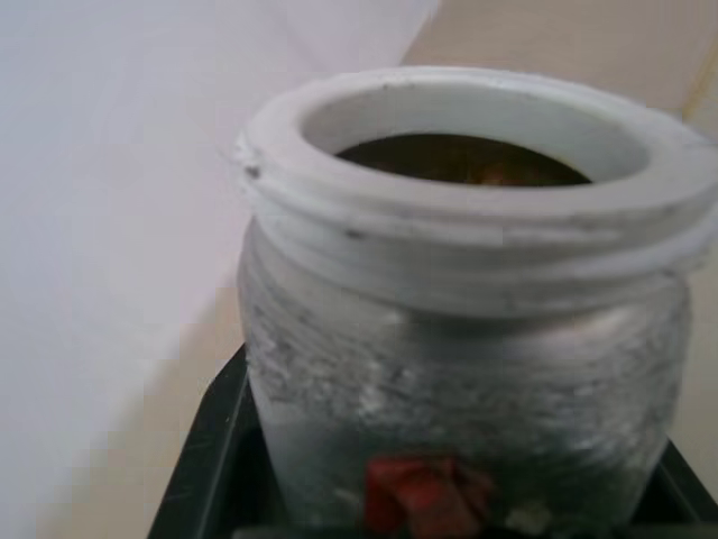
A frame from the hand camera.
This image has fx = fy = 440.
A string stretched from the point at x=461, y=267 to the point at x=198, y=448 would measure 72mm.
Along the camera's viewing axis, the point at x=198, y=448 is 61mm out.
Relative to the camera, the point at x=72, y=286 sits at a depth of 462mm.
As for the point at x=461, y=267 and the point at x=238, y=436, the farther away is the point at x=461, y=267.
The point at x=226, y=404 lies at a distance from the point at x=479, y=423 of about 35mm.
